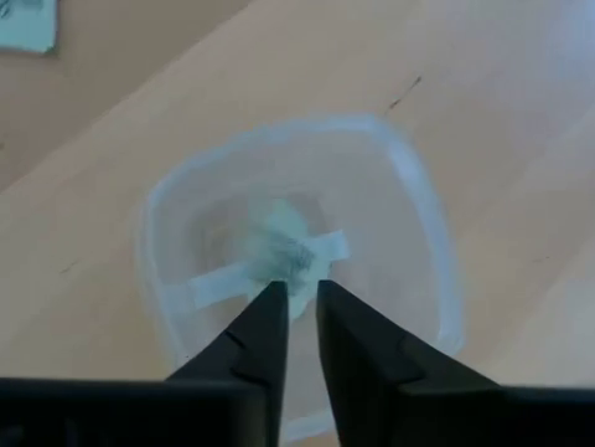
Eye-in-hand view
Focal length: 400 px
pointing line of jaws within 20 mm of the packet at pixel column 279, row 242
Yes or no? yes
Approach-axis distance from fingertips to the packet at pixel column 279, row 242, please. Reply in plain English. Around 55 mm forward.
